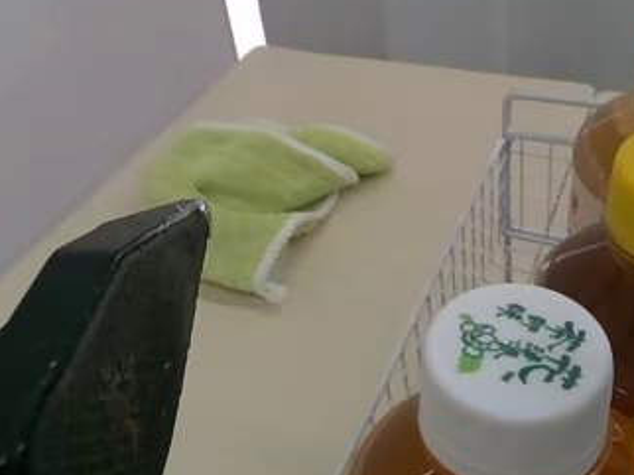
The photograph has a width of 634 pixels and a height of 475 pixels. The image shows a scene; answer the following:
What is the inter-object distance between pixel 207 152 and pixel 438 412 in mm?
507

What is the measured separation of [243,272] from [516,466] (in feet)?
1.43

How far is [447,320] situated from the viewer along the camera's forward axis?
0.425 feet

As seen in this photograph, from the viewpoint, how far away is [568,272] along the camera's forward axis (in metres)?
0.19

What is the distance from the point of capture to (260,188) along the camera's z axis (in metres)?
0.59

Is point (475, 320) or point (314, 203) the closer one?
point (475, 320)

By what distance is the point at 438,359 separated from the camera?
0.12 metres

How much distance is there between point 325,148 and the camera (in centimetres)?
61.2

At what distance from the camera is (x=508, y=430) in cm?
11.6

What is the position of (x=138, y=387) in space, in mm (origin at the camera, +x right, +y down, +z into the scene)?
(-17, 14, 80)

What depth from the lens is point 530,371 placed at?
0.395 ft

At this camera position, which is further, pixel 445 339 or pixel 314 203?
pixel 314 203

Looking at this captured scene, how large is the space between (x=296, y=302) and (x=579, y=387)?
43.8 cm

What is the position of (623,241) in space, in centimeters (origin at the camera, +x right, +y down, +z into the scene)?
(6.8, 0.1, 16.6)

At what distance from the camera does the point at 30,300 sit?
0.07 m

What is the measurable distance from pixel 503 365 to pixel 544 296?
0.02 metres

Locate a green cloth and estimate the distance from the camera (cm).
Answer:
(258, 200), 58.8 cm
